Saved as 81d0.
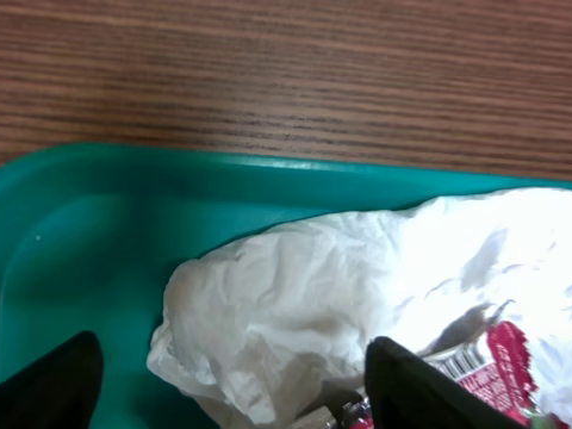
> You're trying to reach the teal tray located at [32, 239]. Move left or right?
That's left.
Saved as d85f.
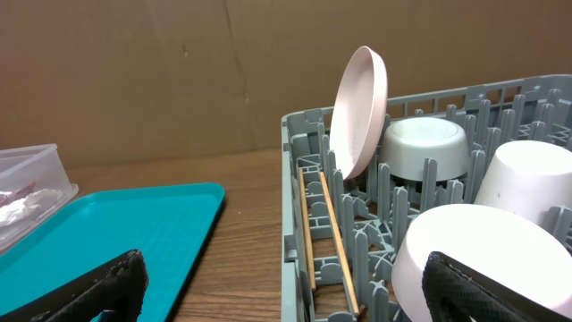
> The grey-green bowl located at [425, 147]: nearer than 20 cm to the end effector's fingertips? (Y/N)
N.
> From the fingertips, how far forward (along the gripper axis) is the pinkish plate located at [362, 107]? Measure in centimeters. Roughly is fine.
35 cm in the pointing direction.
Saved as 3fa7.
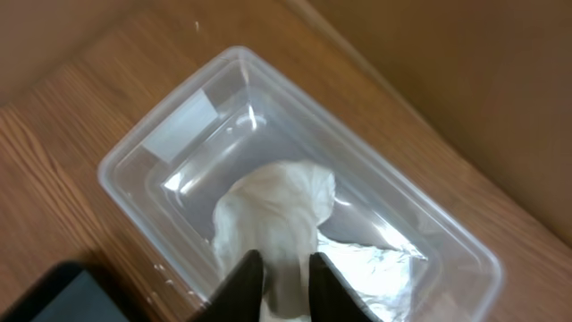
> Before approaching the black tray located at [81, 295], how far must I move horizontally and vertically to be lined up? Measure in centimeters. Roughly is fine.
Needs 23 cm to the left and 21 cm down to point at the black tray located at [81, 295].
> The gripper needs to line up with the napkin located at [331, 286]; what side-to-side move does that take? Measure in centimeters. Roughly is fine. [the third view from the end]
Looks like 3 cm to the right.
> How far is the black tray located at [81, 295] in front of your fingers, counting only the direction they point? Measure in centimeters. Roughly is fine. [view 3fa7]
Approx. 15 cm.
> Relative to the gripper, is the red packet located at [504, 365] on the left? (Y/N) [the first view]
N.
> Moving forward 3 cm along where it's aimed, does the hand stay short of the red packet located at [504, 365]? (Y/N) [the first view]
N.
